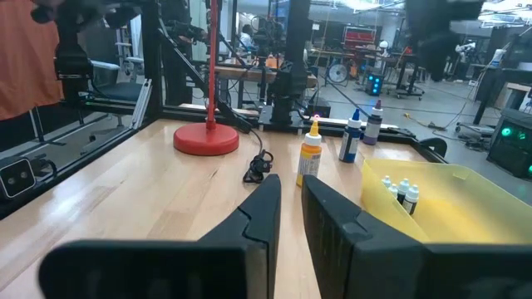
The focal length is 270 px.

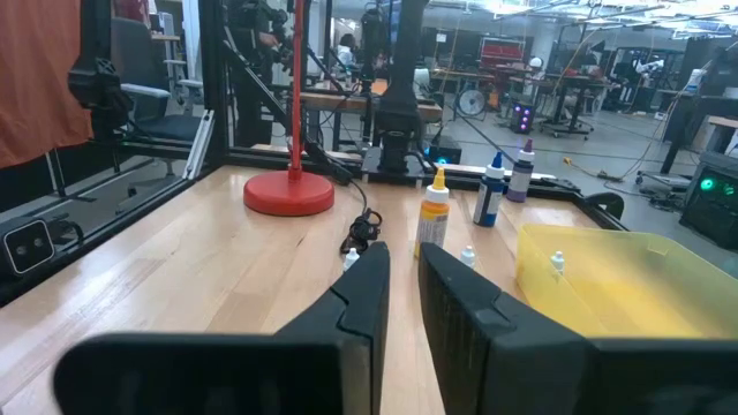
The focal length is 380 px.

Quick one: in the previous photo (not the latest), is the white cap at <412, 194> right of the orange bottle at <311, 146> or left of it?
right
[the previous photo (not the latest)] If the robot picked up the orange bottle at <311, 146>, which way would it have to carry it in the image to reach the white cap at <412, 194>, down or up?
down
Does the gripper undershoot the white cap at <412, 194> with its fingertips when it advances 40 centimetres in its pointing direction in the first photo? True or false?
false
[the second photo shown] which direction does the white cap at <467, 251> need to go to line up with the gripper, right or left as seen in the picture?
left
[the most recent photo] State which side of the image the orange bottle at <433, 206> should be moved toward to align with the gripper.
left
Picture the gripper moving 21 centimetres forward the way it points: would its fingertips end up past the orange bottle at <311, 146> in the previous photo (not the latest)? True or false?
false
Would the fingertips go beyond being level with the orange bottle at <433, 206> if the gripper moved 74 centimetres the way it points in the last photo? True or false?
true
